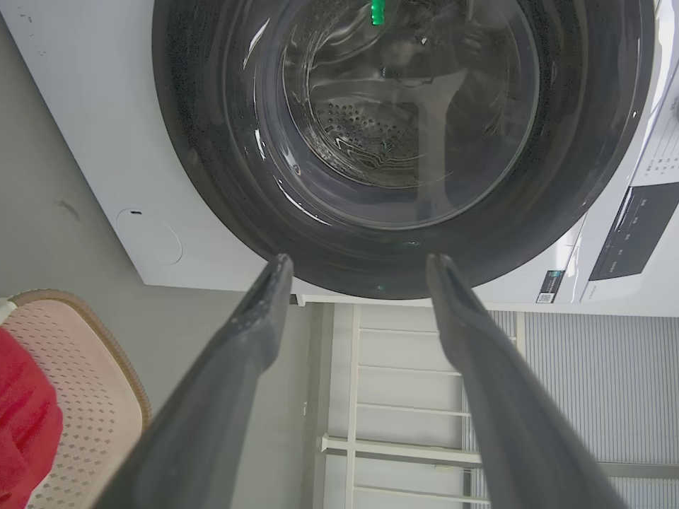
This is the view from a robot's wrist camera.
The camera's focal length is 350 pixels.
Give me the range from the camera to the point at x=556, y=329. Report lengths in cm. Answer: 118.0 cm
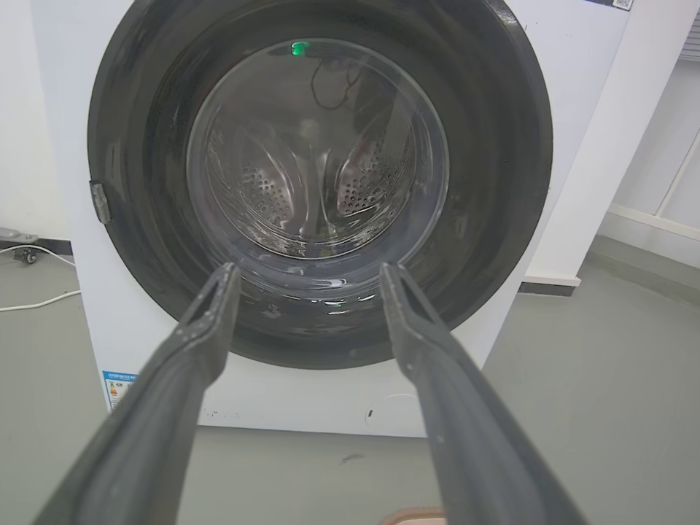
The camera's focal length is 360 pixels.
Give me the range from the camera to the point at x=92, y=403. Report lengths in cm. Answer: 66.3 cm
